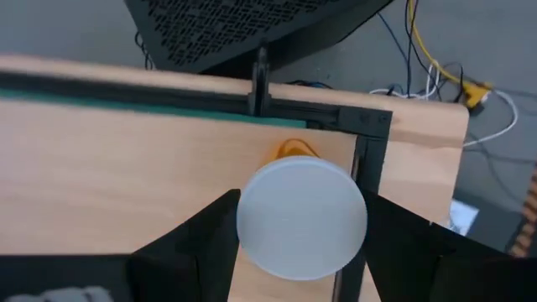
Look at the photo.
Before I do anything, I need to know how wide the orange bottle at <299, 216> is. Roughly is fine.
Approx. 4 cm.
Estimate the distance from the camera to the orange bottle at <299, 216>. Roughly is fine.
Approx. 9 cm.
